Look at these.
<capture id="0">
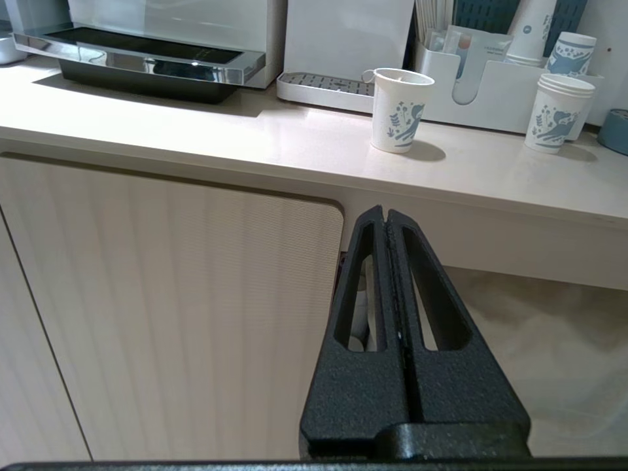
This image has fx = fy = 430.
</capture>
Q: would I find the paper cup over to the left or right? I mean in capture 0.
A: right
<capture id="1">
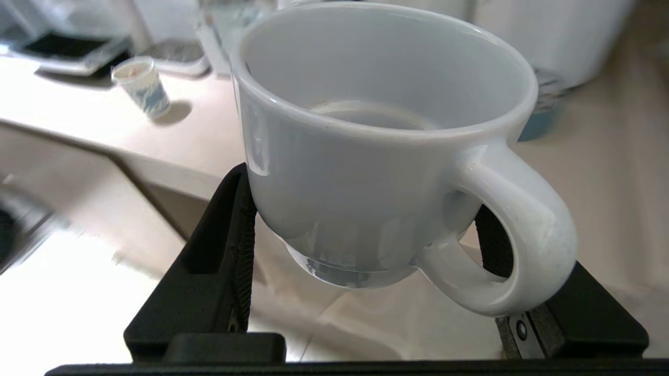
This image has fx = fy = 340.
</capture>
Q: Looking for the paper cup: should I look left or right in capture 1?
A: left
